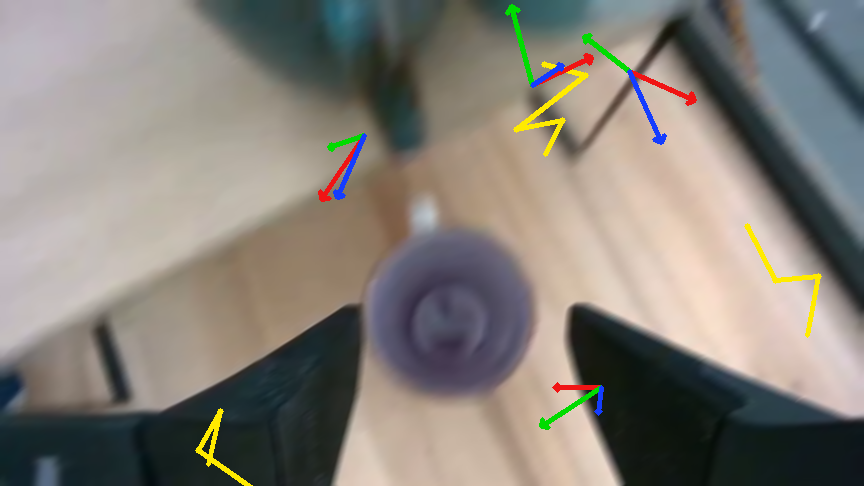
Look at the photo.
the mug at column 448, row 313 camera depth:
23.2cm
